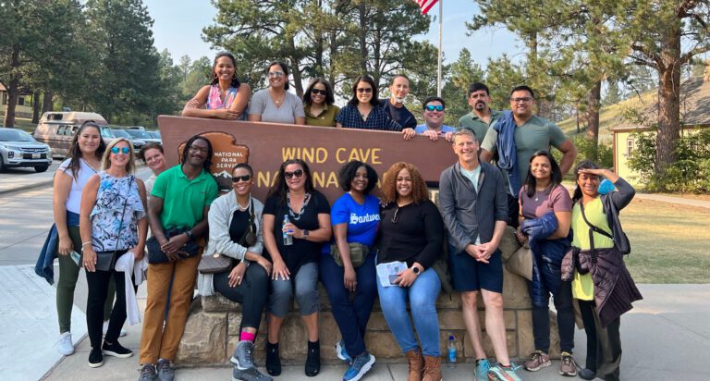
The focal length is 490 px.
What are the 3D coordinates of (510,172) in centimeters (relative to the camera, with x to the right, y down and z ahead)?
(122, -14, 387)

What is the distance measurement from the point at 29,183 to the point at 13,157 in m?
3.34

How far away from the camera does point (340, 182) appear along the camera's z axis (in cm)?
359

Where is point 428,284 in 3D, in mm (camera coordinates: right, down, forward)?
(492, 628, 3293)

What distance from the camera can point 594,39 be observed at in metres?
14.1

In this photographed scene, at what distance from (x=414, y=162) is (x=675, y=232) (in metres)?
7.71

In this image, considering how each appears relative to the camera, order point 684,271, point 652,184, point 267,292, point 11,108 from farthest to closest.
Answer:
1. point 11,108
2. point 652,184
3. point 684,271
4. point 267,292

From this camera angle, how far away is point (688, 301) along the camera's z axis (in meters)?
5.12

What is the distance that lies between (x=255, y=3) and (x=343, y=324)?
2291 centimetres

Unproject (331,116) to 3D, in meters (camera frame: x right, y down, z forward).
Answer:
(-0.21, -0.67, 4.40)

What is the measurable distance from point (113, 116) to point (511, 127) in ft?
164

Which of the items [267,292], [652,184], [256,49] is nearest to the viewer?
[267,292]

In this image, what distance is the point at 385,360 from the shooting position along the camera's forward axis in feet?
11.9

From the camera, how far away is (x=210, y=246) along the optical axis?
3428mm

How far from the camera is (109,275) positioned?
347cm

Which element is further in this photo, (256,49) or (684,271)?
(256,49)

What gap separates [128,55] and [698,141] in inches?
1765

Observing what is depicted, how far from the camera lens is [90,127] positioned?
369cm

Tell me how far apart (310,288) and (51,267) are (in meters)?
1.99

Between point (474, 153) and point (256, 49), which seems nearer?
point (474, 153)

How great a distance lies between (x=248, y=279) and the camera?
133 inches

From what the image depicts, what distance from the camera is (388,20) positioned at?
74.8 ft

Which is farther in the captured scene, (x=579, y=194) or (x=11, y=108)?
(x=11, y=108)
